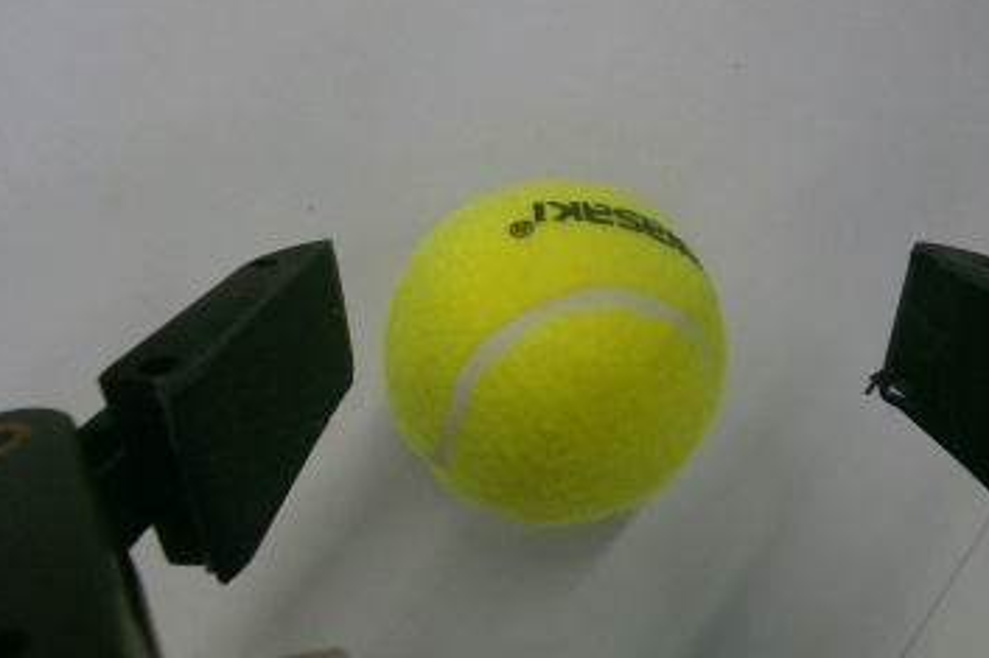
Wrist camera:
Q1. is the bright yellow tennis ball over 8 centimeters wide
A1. No

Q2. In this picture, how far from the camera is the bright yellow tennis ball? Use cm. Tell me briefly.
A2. Estimated at 9.1 centimeters.

